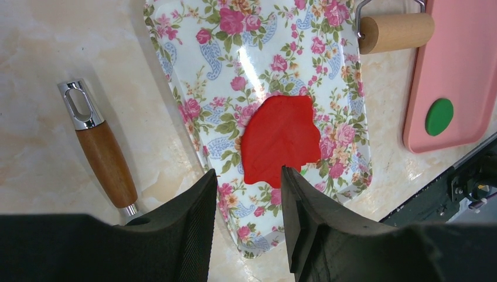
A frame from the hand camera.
My fingers vs the red dough: how far apart, left to right?
Answer: right by 31mm
whats the distance gripper tips -> the smooth turned wooden handle seen at (97, 139)
Answer: approx. 131mm
How far past the fingertips, in the pointing direction, is the red dough?
Answer: approx. 108mm
